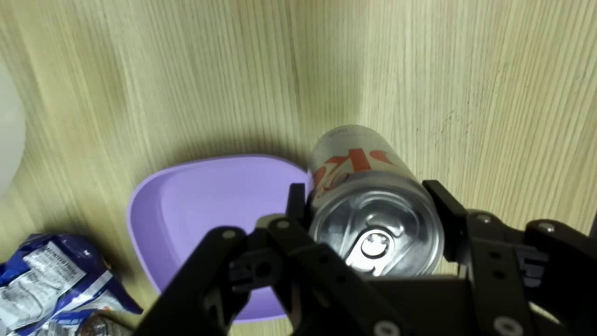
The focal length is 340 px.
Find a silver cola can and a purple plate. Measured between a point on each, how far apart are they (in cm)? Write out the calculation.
Silver cola can: at (368, 186), depth ~ 13.4 cm
Purple plate: at (223, 205), depth ~ 33.0 cm
Difference across the image ~ 10.7 cm
Depth difference = 33.0 - 13.4 = 19.6 cm
Distance = sqrt(difference across the image**2 + depth difference**2) = sqrt(10.7**2 + 19.6**2) = 22.3 cm
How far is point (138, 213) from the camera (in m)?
0.310
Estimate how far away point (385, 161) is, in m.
0.155
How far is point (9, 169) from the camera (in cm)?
25.3
